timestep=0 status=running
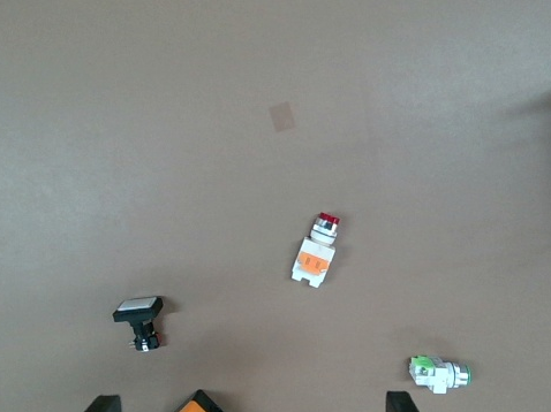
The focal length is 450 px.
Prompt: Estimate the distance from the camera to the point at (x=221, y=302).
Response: The point at (x=221, y=302) lies at roughly 0.532 metres from the camera.

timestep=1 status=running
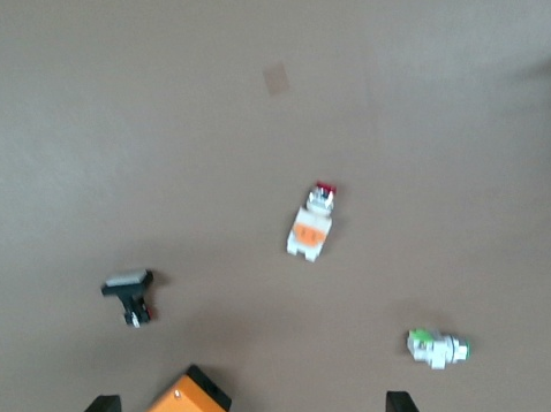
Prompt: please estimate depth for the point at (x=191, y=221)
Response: The point at (x=191, y=221) lies at roughly 0.509 metres from the camera.

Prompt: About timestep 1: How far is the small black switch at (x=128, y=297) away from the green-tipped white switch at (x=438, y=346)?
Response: Taking depth into account, the small black switch at (x=128, y=297) and the green-tipped white switch at (x=438, y=346) are 0.347 metres apart.

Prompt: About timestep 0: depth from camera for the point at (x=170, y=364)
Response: From the look of it, the point at (x=170, y=364) is 0.542 metres from the camera.

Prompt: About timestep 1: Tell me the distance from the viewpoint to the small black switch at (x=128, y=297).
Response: From the look of it, the small black switch at (x=128, y=297) is 0.497 metres from the camera.

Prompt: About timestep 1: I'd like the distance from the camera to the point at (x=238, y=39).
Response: The depth at the point at (x=238, y=39) is 0.480 metres.

